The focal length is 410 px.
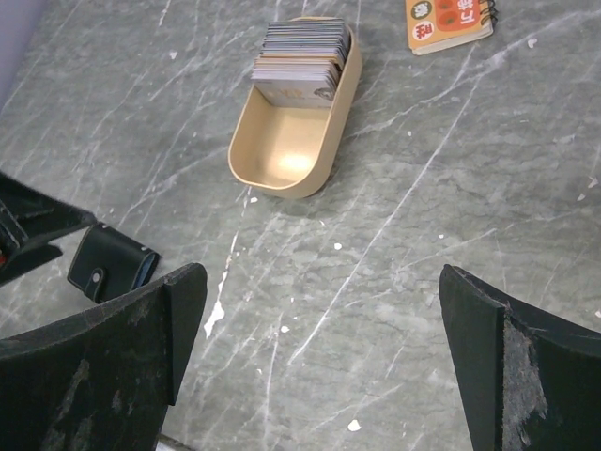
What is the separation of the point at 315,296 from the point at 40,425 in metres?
0.330

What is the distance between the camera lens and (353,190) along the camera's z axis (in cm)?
40.4

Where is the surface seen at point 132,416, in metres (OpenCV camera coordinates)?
(-0.040, 0.046, 0.101)

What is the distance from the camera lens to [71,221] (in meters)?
0.398

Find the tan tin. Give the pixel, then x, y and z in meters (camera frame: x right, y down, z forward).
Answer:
(293, 160), at (-0.007, -0.070, 0.439)

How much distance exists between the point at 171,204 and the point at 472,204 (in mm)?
339

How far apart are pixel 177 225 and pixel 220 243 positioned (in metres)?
0.066

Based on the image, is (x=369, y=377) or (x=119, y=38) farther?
(x=119, y=38)

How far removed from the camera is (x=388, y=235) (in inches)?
14.88

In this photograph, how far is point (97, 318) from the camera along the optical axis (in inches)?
3.82

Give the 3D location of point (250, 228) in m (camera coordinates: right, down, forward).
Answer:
(-0.053, 0.003, 0.443)

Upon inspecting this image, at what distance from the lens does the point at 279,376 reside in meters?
0.389

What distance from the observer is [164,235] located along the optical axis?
490 mm

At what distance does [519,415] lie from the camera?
0.262 ft

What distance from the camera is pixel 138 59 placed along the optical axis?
58.9cm

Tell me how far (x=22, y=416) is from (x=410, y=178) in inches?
14.03

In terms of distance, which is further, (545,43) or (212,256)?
(212,256)

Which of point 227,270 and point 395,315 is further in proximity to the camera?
point 227,270
